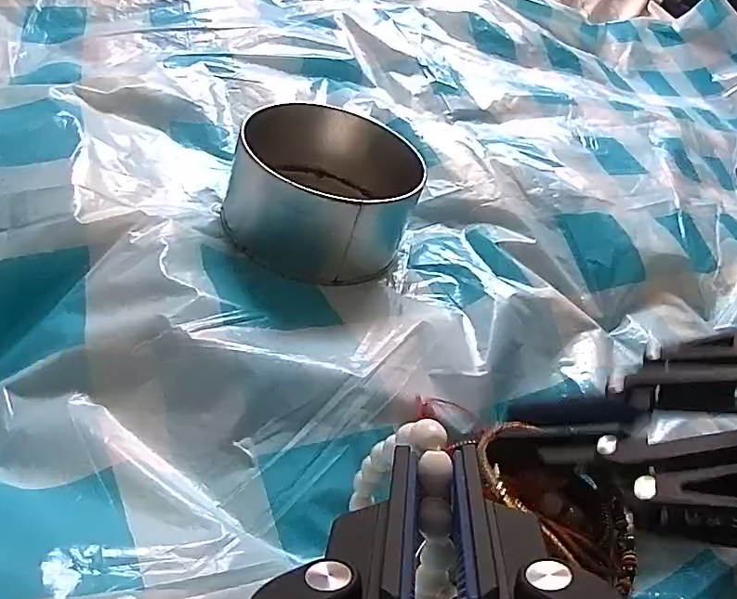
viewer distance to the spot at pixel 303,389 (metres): 0.216
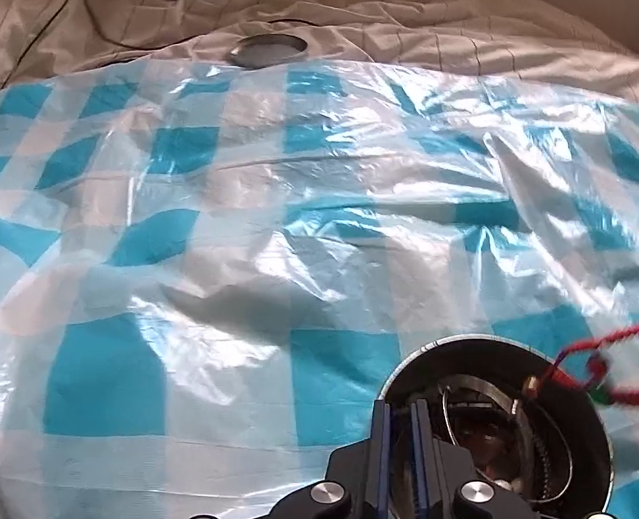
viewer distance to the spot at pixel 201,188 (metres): 0.281
